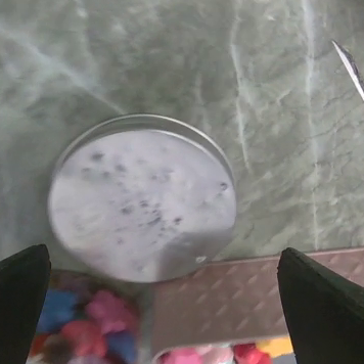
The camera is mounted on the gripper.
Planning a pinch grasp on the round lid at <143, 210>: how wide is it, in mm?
It's about 82 mm across.
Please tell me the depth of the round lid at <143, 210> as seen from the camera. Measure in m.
It's about 0.181 m away.
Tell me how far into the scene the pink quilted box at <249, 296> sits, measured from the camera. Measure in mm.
Around 192 mm.
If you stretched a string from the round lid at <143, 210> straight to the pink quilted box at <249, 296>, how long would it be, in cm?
Around 6.5 cm, point to point.
